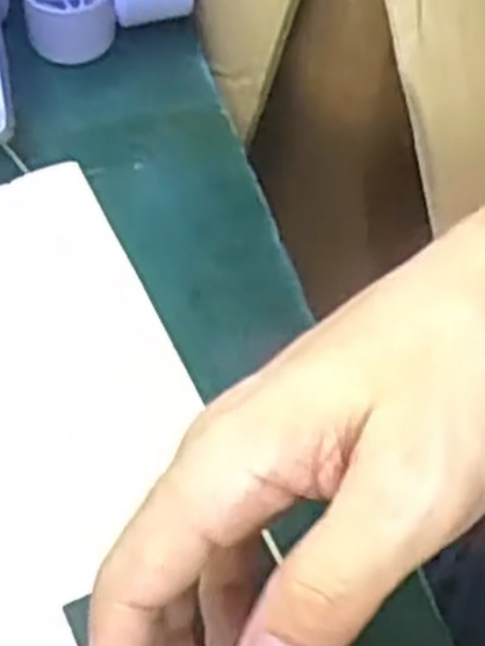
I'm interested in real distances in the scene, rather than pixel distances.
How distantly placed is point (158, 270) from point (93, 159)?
6.2 cm

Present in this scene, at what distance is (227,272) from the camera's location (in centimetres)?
42.7

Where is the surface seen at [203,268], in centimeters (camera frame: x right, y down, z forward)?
(-1.6, -2.1, 42.8)

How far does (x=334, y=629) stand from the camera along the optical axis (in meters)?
0.240

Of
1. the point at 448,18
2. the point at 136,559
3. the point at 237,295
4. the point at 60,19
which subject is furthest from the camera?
the point at 60,19

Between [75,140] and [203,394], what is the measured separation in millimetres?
131

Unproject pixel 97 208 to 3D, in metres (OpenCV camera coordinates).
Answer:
(-0.060, -0.046, 0.440)

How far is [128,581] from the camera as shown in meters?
0.254

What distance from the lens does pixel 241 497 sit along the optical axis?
25.0 cm

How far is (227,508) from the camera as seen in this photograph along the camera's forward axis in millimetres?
251

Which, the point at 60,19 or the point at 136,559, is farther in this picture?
the point at 60,19

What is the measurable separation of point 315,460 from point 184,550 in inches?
1.51

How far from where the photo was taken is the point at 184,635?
12.26 inches

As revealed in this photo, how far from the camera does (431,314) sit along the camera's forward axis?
254mm

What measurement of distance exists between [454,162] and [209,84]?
13.1 cm

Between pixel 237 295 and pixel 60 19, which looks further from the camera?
pixel 60 19

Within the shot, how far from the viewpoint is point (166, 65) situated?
0.477 meters

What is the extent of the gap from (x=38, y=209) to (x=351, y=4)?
144mm

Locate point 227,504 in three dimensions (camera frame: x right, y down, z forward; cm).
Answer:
(-0.4, 4.3, 25.0)

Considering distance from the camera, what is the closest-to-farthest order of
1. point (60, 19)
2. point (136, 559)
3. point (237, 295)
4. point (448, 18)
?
point (136, 559), point (448, 18), point (237, 295), point (60, 19)

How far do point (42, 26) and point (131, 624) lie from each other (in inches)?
11.60

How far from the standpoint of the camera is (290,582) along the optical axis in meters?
0.242

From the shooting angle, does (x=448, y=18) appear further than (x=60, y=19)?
No
